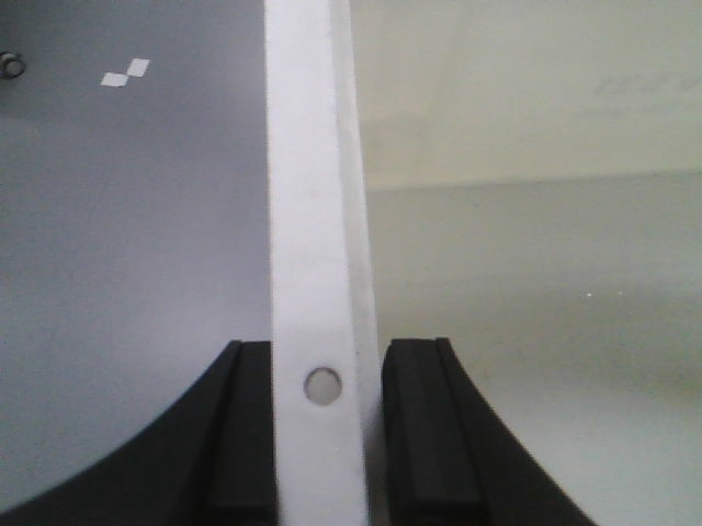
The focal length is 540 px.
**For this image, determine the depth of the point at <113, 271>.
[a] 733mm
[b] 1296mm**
b

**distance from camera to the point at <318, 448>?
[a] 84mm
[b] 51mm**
a

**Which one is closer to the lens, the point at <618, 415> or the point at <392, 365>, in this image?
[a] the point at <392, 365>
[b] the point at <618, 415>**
a

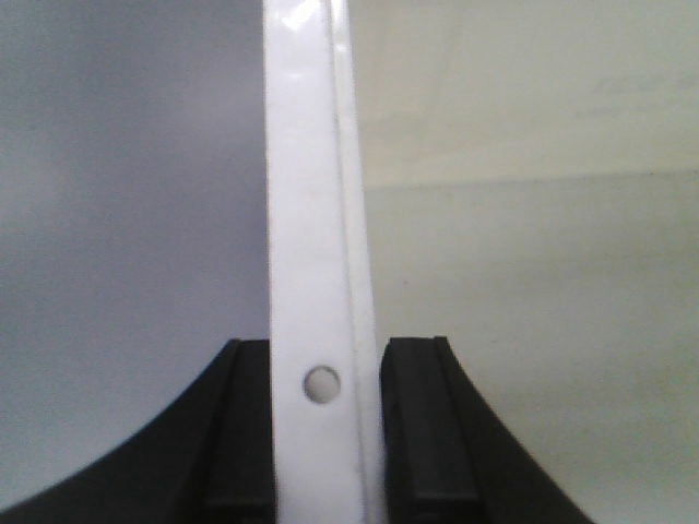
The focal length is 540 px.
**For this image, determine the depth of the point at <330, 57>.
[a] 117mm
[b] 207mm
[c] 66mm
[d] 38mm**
a

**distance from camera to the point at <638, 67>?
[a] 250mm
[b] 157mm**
a

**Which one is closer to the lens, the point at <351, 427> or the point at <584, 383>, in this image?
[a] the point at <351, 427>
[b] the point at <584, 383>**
a

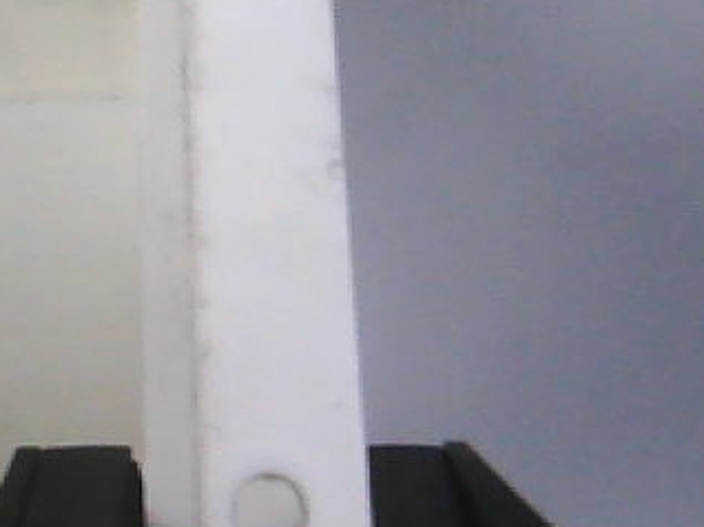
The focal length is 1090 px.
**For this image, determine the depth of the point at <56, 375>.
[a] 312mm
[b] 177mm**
a

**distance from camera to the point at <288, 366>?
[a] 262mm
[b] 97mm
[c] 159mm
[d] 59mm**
b

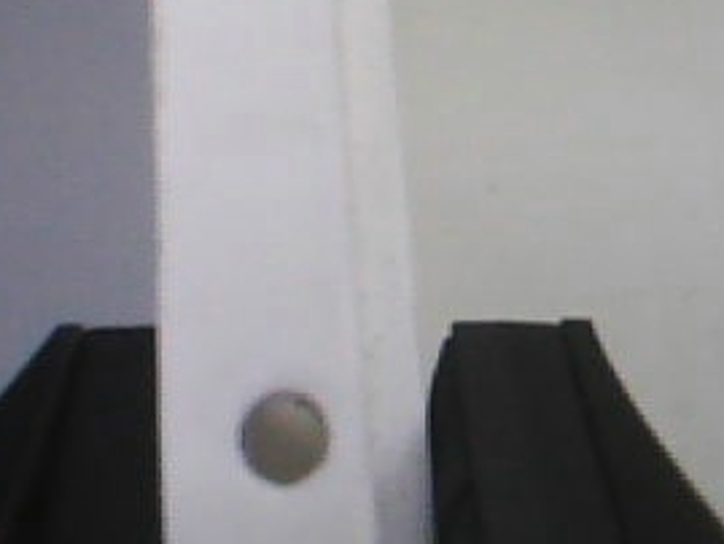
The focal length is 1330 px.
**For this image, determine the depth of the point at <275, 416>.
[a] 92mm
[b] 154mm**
a

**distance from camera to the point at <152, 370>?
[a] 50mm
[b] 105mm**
b

